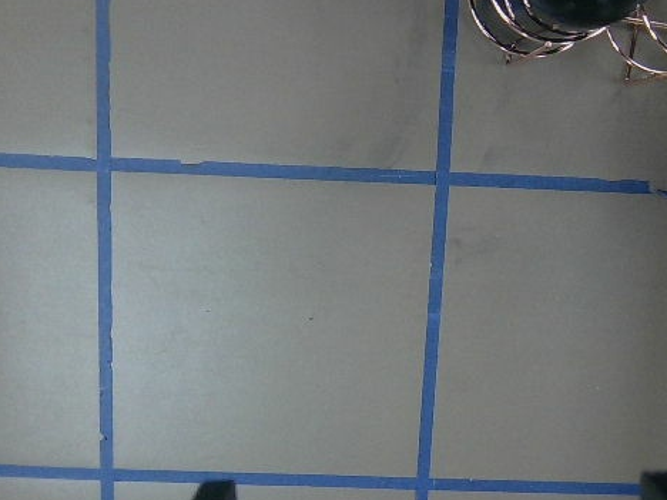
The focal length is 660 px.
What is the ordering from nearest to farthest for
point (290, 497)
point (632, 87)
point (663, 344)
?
1. point (632, 87)
2. point (663, 344)
3. point (290, 497)

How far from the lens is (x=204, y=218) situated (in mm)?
489

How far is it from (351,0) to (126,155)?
194 mm

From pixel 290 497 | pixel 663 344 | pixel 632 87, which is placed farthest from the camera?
pixel 290 497

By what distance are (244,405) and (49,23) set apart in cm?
30.7

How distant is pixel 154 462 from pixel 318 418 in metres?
0.131

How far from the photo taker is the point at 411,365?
19.65 inches

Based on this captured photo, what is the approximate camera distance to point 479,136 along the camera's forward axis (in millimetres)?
468

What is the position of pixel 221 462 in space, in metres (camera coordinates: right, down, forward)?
(-0.086, 0.164, 0.520)

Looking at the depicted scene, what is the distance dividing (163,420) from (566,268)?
327mm

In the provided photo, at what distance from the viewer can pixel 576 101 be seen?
0.460 m

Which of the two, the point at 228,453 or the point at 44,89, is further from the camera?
the point at 228,453

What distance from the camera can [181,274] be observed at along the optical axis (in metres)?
0.497

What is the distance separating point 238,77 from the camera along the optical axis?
47.2 centimetres

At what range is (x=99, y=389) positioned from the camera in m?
0.515

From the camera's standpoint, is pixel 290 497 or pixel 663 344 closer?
pixel 663 344

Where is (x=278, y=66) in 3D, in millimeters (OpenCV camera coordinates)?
(-38, -130, 469)

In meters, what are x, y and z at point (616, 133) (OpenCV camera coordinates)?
(0.205, -0.085, 0.461)

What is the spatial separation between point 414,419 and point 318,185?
0.635 feet

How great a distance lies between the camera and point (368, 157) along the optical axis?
0.475 meters

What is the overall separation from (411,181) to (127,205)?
20.6 cm

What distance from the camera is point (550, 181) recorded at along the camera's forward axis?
1.542 ft
